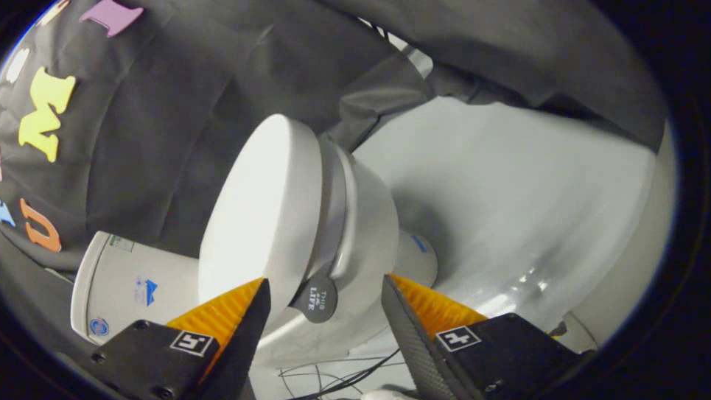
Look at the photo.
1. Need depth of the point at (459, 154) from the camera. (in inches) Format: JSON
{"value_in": 21.7}
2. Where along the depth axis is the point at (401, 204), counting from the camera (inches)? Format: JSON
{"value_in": 24.8}
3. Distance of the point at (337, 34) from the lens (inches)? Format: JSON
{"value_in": 23.8}
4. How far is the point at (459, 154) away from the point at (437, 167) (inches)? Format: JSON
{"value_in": 2.9}
